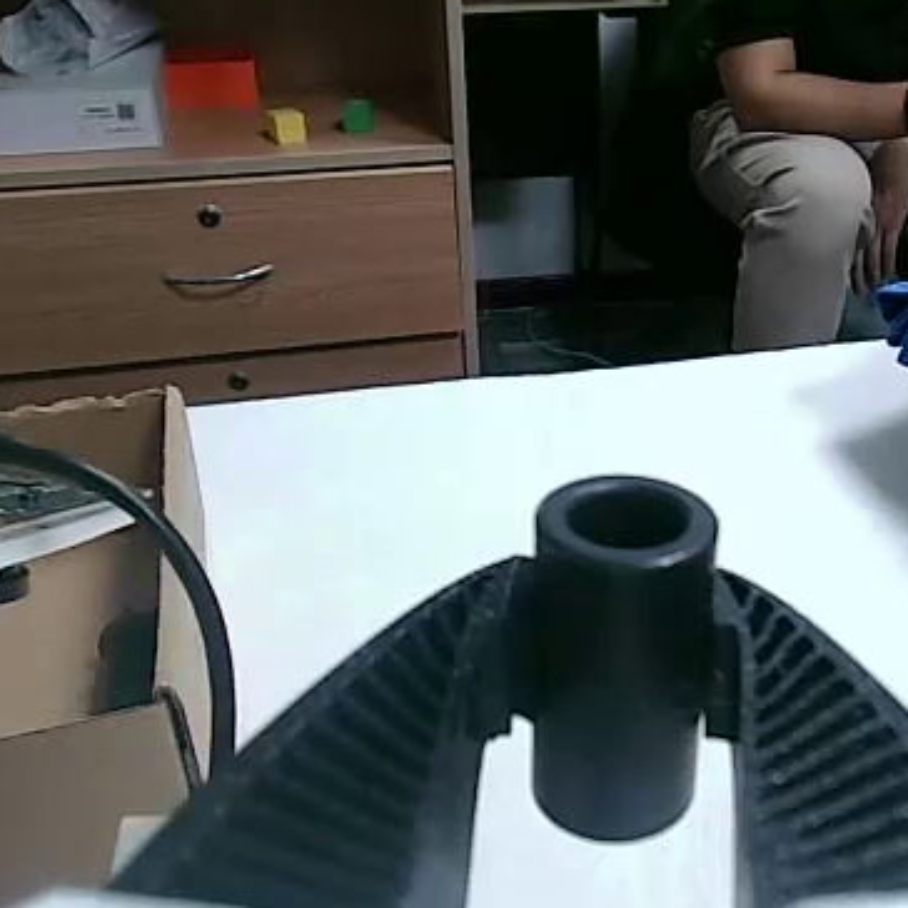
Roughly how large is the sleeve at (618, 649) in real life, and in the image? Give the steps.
Actual span ≈ 4.3 cm
Opposite edges: (613, 842), (624, 478)
Span in the image = √((624 - 613)² + (842 - 478)²) = 364 px
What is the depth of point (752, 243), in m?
1.215
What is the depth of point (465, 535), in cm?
36.8
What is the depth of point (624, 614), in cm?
11.8
